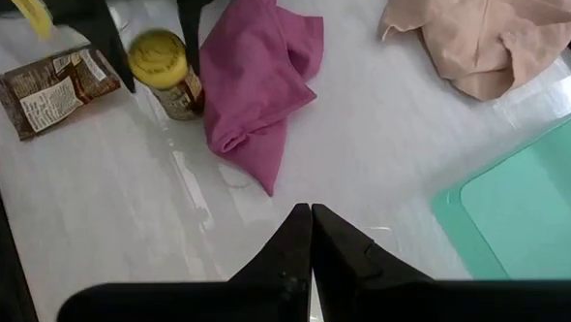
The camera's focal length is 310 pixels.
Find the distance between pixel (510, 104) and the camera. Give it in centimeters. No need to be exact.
41 cm

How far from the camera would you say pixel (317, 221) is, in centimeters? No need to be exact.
9 cm

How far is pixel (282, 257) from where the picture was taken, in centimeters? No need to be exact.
7 cm

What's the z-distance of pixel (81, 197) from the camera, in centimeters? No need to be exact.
34 cm

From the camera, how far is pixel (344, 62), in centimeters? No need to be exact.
40 cm

